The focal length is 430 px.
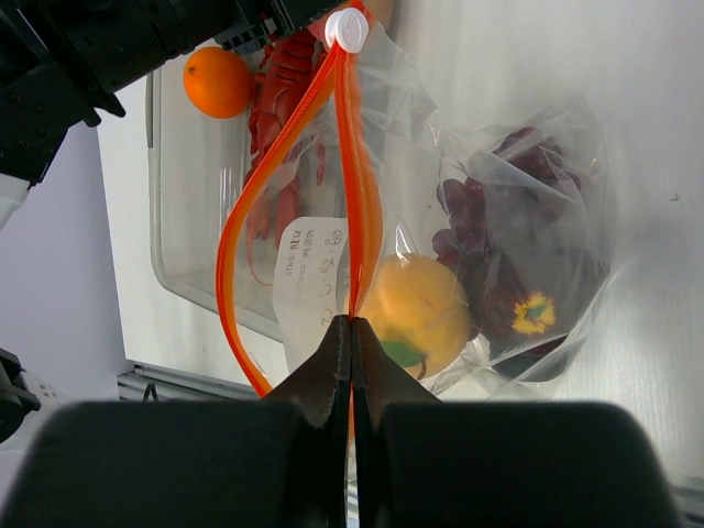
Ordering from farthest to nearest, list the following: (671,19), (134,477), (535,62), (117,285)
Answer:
(117,285)
(535,62)
(671,19)
(134,477)

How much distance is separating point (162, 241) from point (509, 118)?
0.417 metres

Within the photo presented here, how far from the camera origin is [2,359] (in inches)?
15.01

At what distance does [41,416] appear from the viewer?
1.282 feet

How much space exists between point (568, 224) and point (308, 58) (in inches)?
11.42

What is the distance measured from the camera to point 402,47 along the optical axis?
388 millimetres

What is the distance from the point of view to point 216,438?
0.033m

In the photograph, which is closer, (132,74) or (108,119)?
(132,74)

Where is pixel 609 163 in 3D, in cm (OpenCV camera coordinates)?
(17.7, -7.4, 29.8)

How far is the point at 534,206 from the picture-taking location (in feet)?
1.000

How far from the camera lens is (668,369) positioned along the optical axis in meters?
0.289

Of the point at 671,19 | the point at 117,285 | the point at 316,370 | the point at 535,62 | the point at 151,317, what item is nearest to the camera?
the point at 316,370

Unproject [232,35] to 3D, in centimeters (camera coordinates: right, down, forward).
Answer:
(-9.3, -17.6, 32.2)

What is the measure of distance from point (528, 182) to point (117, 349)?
0.852 m

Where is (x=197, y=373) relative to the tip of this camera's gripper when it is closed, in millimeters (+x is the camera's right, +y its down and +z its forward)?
(-246, 144, 519)

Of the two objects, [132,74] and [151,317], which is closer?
[132,74]

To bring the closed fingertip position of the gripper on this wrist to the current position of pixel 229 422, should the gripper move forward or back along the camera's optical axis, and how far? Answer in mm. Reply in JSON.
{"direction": "back", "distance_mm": 116}

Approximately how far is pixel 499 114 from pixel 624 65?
0.285 ft

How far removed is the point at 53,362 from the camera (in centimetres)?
77.9

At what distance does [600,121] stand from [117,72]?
32.5 cm

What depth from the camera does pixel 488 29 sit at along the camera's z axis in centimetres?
33.9

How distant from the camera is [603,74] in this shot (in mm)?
294

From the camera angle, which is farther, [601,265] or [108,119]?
[108,119]

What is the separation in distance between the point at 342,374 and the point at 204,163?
515mm

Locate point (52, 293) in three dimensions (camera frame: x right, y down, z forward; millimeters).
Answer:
(-555, 44, 777)

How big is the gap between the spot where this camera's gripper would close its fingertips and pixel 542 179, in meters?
0.230

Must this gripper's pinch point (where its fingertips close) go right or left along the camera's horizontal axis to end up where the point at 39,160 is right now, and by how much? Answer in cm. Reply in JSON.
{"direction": "left", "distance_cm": 19.4}
